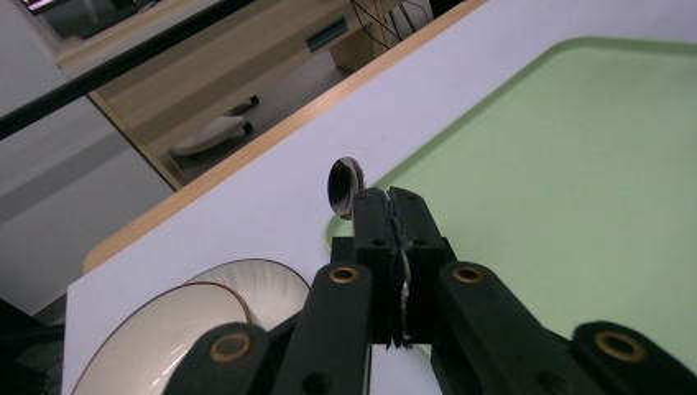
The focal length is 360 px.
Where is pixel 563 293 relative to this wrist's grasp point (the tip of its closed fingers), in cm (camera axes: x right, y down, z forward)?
(12.5, 5.3, 10.9)

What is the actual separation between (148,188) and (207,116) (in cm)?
36.3

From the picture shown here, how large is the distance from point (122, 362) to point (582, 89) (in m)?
0.450

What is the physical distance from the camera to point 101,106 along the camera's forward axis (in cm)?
118.5

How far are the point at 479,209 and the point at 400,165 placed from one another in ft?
0.299

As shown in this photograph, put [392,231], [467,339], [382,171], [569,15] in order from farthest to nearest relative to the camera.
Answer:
[569,15], [382,171], [392,231], [467,339]

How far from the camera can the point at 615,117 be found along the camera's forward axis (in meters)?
0.311

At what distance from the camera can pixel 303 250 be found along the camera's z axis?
327 mm

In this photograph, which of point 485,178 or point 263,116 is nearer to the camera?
point 485,178

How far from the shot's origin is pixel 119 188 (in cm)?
127.3

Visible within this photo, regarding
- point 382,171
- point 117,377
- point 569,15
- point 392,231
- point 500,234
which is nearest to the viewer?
point 392,231

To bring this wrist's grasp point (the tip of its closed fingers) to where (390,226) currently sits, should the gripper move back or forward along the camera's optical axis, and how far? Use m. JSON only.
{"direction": "back", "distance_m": 0.018}

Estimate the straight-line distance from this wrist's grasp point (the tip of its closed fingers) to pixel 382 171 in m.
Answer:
0.260

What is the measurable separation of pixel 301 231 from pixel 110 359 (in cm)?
17.6

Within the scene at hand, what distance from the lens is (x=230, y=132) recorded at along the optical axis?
1.808m

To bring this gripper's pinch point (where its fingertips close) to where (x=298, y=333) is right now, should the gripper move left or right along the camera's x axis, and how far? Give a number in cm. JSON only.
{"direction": "left", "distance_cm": 1.8}

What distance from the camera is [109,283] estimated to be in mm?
389

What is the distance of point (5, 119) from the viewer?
2.672 feet

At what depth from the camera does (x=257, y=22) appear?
4.458 ft

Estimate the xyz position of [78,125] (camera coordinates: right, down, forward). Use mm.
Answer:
(-880, -233, 1149)

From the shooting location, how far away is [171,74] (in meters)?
1.304

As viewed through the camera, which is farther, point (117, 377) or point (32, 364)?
point (32, 364)

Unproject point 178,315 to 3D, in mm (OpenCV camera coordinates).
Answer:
(-115, 79, 239)

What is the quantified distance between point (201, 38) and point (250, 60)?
0.194 m

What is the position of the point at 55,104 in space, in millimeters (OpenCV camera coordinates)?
(-713, -226, 857)

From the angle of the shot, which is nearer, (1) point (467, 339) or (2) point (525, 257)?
(1) point (467, 339)

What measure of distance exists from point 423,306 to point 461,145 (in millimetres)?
297
